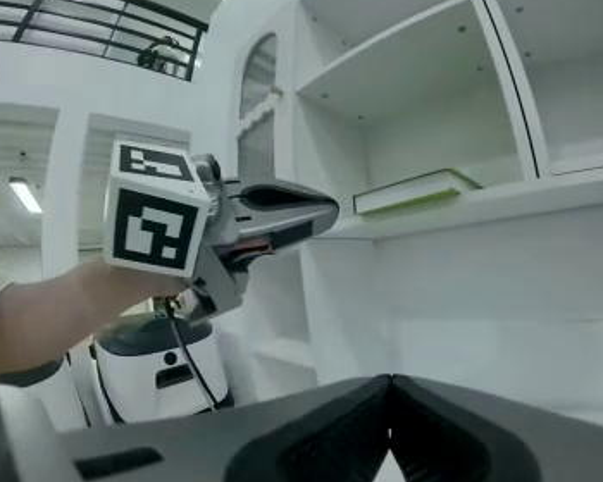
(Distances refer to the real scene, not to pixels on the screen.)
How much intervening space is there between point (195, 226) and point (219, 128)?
1.61 meters

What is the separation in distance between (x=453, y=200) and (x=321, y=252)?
0.986 feet

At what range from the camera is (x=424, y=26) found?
13.07 inches

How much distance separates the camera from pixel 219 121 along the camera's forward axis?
1.59 meters

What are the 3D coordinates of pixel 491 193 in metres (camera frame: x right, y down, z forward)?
(0.223, -0.060, 0.252)

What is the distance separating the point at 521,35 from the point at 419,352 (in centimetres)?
72.7

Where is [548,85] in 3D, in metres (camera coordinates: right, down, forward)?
(0.479, -0.342, 0.329)

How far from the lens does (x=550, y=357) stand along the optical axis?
12.87 inches

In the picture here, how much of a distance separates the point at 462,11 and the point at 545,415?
513 mm

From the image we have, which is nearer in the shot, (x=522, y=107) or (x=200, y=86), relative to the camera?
(x=522, y=107)

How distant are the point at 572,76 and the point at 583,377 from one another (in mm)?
635

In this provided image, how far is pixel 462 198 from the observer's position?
28.0cm

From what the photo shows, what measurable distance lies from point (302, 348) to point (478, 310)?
0.42 m

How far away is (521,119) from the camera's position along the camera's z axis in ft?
0.71

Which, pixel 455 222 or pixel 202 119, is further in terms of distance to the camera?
pixel 202 119

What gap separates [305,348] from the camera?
61.8cm

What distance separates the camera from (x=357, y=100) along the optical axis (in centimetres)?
57.1

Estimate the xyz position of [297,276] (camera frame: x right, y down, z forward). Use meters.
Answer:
(-0.015, 0.108, 0.816)

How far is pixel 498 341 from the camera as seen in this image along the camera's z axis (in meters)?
0.41

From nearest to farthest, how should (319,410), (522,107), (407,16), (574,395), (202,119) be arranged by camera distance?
(319,410)
(522,107)
(574,395)
(407,16)
(202,119)

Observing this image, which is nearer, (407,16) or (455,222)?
(455,222)

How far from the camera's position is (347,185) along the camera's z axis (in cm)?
62.2

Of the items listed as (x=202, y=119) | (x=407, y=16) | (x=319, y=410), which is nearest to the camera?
(x=319, y=410)
